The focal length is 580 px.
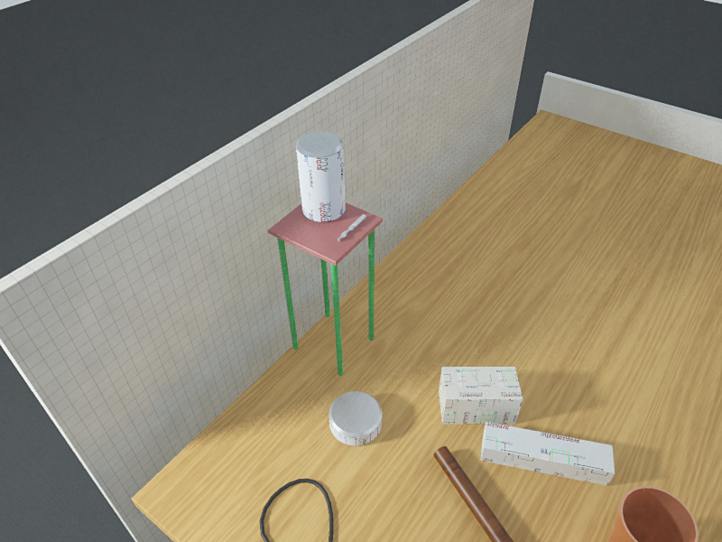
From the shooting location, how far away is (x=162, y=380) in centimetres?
95.6

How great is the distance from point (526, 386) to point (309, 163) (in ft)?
1.75

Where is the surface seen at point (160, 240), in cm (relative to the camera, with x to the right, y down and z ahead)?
(-28.4, -4.3, 82.5)

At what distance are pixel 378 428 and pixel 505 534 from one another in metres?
0.24

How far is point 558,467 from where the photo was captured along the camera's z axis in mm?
870

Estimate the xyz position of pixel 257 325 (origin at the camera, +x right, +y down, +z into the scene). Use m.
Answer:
(-0.198, 0.104, 1.118)

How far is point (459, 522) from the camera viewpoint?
0.84m

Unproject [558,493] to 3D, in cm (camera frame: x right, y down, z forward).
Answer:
(29.2, 33.0, 86.6)

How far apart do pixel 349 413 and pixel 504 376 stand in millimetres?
254

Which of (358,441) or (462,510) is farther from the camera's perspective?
(358,441)

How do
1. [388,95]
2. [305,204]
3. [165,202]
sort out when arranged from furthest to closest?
[388,95] > [305,204] > [165,202]

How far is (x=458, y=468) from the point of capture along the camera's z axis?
871 mm

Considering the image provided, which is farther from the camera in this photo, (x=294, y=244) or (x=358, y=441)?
(x=358, y=441)

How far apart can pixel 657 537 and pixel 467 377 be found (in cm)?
33.2

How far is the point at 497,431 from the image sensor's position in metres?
0.90

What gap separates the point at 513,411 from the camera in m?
0.93

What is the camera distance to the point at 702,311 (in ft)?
3.69

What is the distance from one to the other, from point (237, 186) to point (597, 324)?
706mm

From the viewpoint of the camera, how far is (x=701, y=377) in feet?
3.33

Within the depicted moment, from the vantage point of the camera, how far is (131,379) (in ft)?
2.93

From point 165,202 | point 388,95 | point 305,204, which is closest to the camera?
point 165,202

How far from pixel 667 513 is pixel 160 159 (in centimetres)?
249.8

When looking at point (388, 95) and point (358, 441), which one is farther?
point (388, 95)
